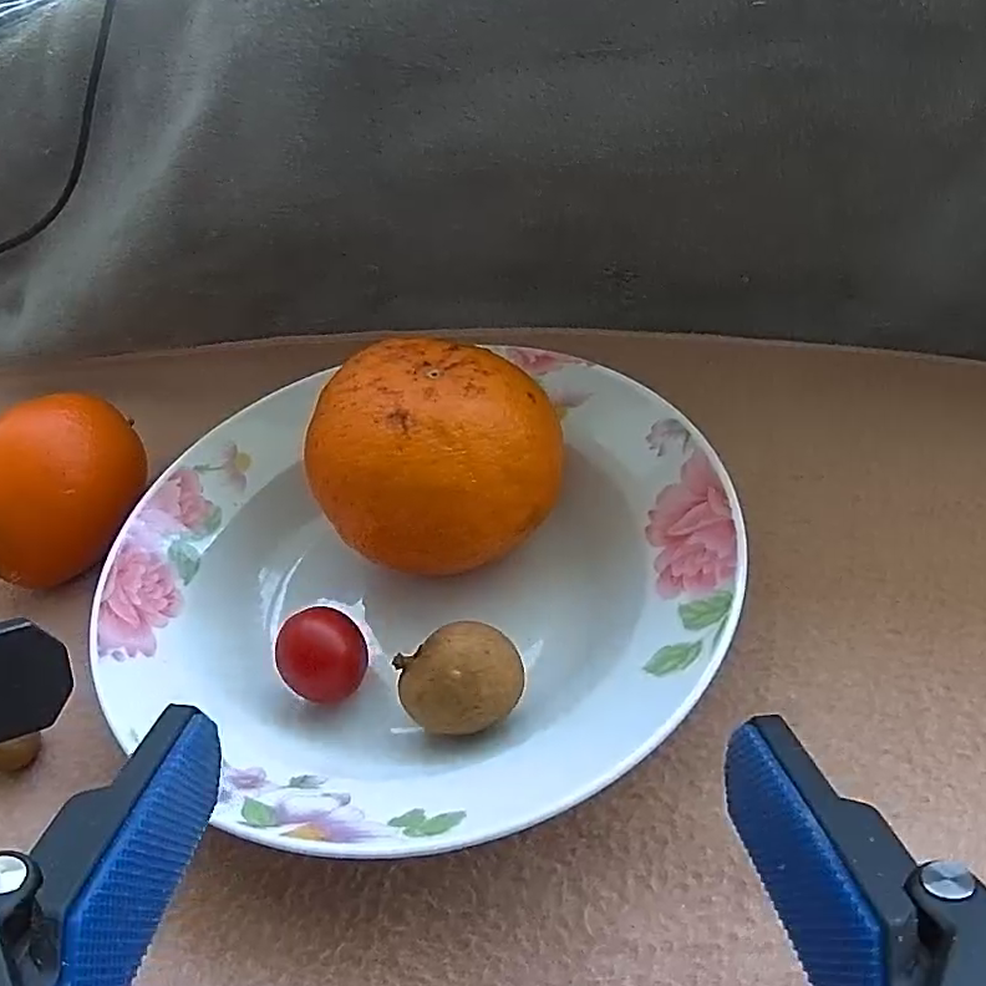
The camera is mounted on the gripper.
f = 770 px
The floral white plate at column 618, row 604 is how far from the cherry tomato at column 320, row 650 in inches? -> ~3.0 in
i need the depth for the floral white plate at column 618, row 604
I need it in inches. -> ~7.7 in
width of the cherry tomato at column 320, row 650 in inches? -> ~1.0 in
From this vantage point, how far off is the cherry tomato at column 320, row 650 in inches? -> ~7.4 in
